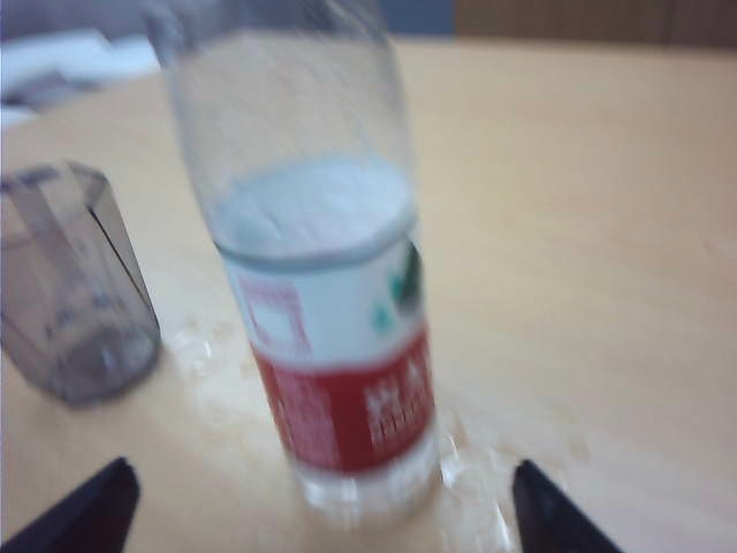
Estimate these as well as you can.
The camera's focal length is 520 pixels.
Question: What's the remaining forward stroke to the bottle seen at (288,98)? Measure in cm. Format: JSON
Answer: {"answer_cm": 6.4}

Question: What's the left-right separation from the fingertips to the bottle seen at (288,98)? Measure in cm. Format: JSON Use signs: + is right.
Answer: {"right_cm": -1.3}

